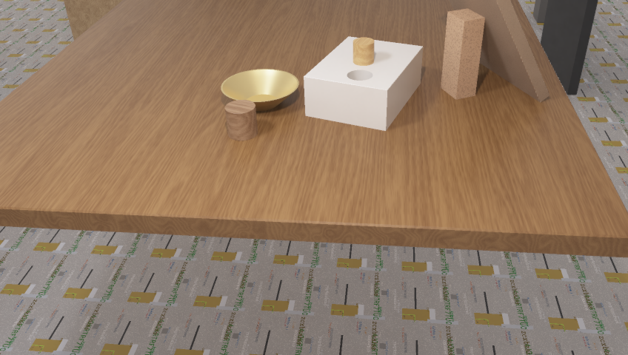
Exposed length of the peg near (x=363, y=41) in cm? about 3 cm
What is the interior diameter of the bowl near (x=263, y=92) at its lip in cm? about 11 cm
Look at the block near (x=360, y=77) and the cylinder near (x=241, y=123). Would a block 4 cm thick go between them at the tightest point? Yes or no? yes
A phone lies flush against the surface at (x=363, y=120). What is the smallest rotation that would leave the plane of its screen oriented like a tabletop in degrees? about 90 degrees
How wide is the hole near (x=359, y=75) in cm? about 4 cm
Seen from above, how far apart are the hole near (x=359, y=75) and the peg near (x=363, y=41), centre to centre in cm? about 5 cm
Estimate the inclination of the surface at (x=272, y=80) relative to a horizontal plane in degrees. about 43 degrees
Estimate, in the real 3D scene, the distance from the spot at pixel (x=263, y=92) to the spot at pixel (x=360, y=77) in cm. about 16 cm
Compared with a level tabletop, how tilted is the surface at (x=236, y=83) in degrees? about 44 degrees
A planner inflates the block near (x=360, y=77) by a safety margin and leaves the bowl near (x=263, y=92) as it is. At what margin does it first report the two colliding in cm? about 2 cm
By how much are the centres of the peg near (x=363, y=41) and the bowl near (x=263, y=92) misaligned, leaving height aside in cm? about 15 cm
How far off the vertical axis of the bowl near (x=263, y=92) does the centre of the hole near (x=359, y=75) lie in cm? about 15 cm
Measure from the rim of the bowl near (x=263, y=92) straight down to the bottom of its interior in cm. about 3 cm
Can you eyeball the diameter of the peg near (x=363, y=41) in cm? about 3 cm
